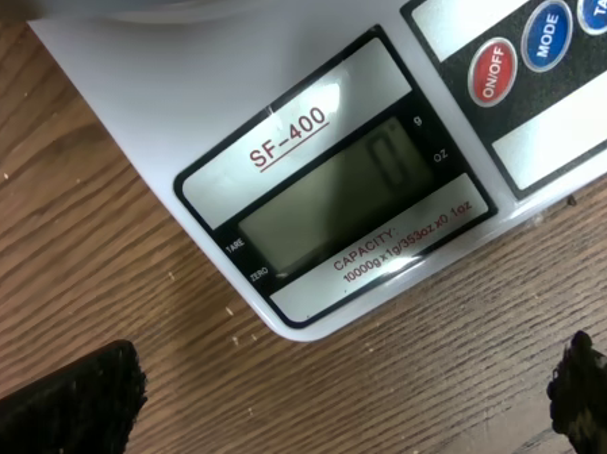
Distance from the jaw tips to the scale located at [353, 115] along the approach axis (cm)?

3.8 centimeters

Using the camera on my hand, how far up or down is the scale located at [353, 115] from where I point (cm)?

4.6 centimeters up

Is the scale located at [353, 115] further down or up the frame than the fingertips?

up

